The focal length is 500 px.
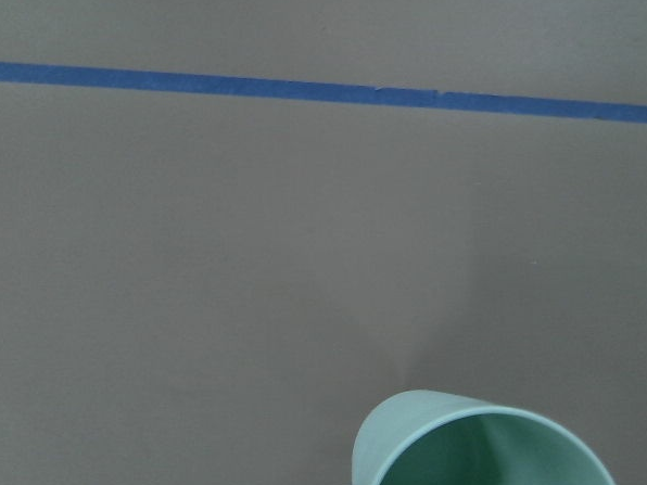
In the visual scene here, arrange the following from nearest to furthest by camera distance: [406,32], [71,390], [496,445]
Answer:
1. [496,445]
2. [71,390]
3. [406,32]

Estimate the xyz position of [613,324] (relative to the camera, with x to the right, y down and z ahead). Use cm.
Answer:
(15.2, 4.3, 26.3)

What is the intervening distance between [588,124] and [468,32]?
0.269ft

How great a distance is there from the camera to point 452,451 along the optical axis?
23.3 centimetres

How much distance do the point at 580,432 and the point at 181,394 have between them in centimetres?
20.4

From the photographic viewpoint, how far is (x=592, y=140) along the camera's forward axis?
0.271 m

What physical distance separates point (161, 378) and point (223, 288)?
0.053 meters

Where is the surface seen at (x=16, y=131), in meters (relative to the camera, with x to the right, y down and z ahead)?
(-0.154, -0.056, 0.253)

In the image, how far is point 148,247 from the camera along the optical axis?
0.829 ft

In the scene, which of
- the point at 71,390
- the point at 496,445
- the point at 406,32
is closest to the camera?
the point at 496,445

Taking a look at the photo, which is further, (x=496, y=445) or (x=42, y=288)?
(x=42, y=288)

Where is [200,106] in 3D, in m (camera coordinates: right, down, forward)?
(-0.063, -0.070, 0.260)

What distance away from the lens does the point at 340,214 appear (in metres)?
0.261

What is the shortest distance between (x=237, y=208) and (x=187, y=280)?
44 millimetres

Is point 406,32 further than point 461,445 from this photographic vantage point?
Yes

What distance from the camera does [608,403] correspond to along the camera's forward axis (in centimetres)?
25.9

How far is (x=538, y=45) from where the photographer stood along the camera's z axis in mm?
275

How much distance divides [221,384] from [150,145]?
12.6 centimetres

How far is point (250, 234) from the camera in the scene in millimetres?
257

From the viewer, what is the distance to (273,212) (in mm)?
258

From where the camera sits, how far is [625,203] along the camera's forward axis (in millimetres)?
269

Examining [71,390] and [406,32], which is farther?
[406,32]

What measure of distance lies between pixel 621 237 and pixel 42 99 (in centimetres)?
30.9
